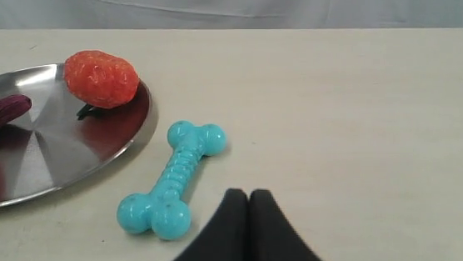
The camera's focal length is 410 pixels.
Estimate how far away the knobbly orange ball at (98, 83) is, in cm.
47.2
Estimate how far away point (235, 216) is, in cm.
9.8
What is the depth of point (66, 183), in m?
0.374
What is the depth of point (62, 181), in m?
0.388
